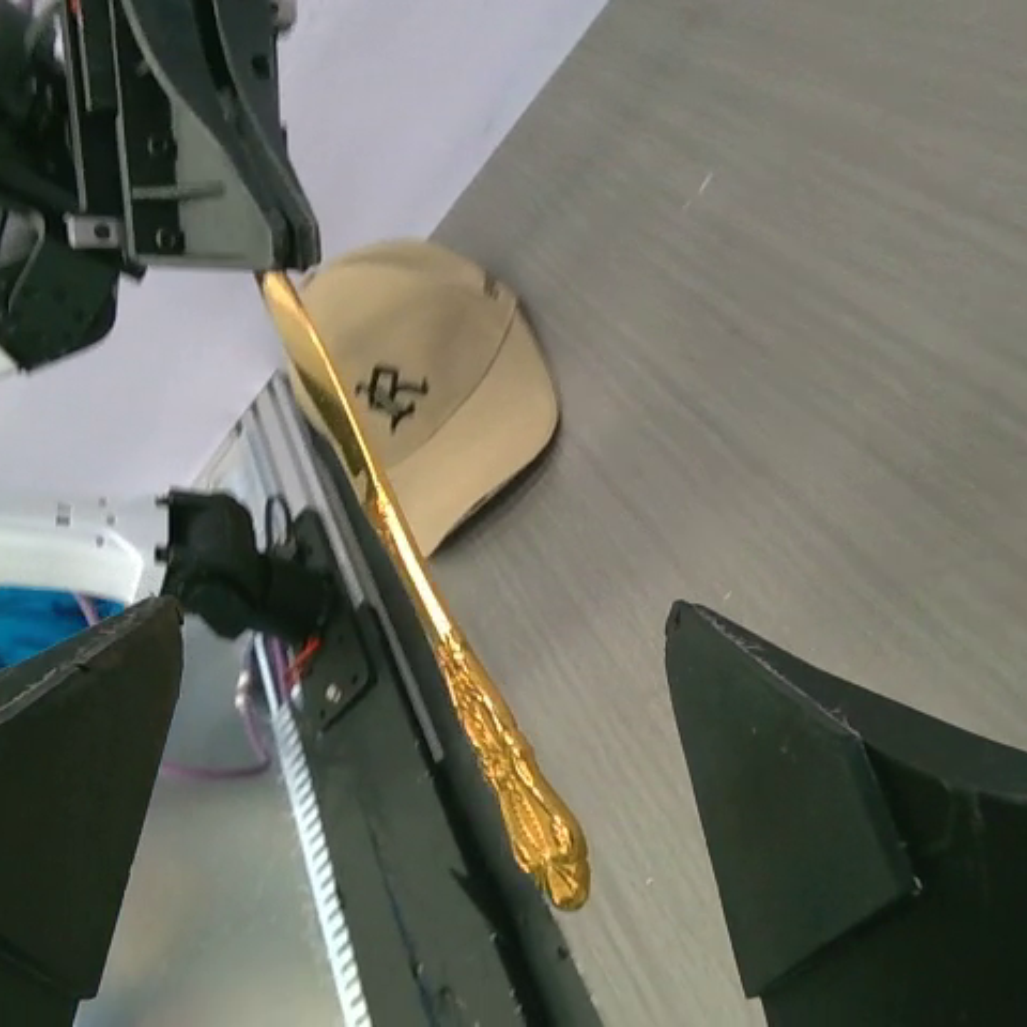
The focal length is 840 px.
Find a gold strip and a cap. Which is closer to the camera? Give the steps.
Gold strip: pixel (544, 829), depth ≈ 19.1 cm
Cap: pixel (435, 351), depth ≈ 58.1 cm
Comparison: 19.1 < 58.1
Closer: gold strip
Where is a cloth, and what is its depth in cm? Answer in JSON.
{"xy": [11, 625], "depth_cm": 89.4}
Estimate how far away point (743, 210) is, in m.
0.504
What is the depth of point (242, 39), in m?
0.274
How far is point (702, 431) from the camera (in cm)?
47.1
